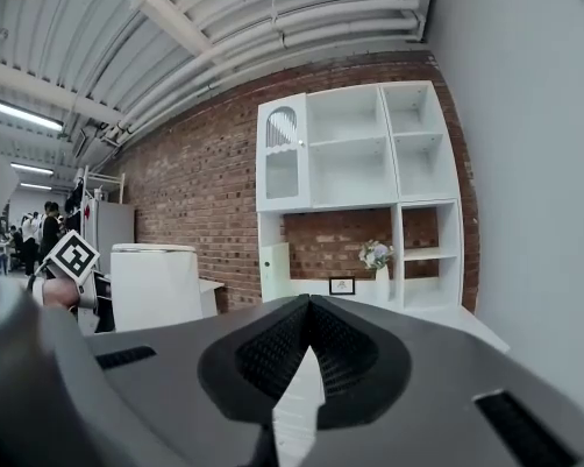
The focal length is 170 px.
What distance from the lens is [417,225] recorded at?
924 mm

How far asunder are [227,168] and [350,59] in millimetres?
1402

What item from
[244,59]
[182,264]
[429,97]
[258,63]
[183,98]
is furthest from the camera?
[183,98]

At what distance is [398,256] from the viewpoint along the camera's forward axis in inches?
30.12

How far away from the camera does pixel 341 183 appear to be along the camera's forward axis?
101.4cm

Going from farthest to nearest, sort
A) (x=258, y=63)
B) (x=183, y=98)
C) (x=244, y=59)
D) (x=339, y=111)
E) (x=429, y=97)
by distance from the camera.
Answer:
1. (x=183, y=98)
2. (x=258, y=63)
3. (x=244, y=59)
4. (x=339, y=111)
5. (x=429, y=97)

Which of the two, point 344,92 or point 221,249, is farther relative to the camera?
point 221,249

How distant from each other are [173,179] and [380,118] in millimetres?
2018

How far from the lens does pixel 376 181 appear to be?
938mm

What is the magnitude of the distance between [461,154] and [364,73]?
93.8cm

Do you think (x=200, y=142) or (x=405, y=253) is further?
(x=200, y=142)

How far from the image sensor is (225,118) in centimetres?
143.0

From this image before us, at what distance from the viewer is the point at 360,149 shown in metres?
0.848

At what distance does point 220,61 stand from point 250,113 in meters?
0.650

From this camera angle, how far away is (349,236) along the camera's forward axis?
42.73 inches

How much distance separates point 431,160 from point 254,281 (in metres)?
1.466

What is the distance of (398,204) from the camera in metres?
0.697

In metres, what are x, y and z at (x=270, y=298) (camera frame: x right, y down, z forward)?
(-0.118, 0.351, 0.933)

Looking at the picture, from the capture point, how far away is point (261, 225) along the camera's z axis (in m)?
0.954

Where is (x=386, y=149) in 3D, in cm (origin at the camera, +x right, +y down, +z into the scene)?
(45.9, -40.4, 72.1)

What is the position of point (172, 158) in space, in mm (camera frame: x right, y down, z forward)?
(-1386, -809, 1723)

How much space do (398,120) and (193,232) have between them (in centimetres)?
190.3
